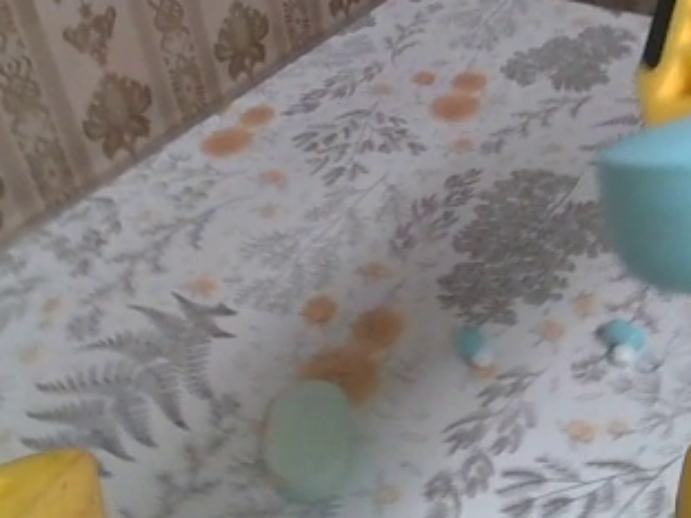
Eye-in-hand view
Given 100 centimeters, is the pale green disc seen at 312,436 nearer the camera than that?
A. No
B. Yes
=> B.
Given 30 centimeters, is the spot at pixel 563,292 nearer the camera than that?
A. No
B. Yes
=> A.
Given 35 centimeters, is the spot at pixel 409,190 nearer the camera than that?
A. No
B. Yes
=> A.
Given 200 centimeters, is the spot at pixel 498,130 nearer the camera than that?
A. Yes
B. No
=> A.
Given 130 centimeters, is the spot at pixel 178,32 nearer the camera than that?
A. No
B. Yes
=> B.
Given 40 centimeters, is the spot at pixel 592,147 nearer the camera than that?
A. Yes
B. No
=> B.
